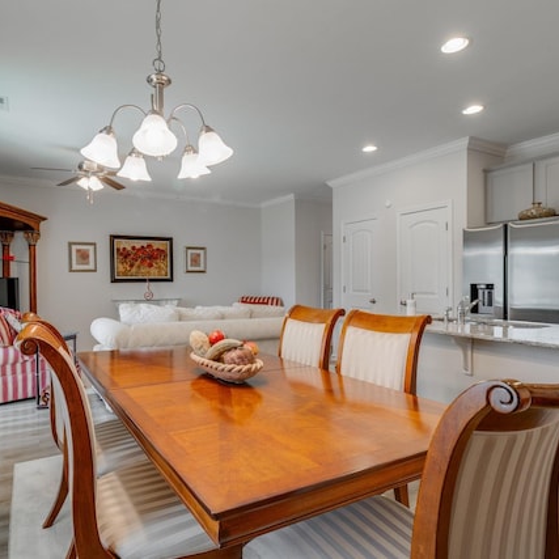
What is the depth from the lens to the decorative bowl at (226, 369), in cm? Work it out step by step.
Opposite edges: (191, 359), (263, 364)
Real span parallel to the image plane ≈ 29.8 cm
Span in the image = √((263 - 191)² + (364 - 359)²) = 72 px
Focal length ≈ 400 px
Depth = focal length · real span / span in the image = 400 · 29.8 / 72 = 165.6 cm
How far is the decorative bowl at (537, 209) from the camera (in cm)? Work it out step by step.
Opposite edges: (517, 214), (555, 210)
Real span parallel to the image plane ≈ 35.2 cm
Span in the image = √((555 - 517)² + (214 - 210)²) = 38 px
Depth = focal length · real span / span in the image = 400 · 35.2 / 38 = 370.5 cm
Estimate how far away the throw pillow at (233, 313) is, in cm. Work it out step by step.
Opposite edges: (219, 312), (250, 311)
Real span parallel to the image plane ≈ 30.9 cm
Span in the image = √((250 - 219)² + (312 - 311)²) = 31 px
Depth = focal length · real span / span in the image = 400 · 30.9 / 31 = 398.7 cm
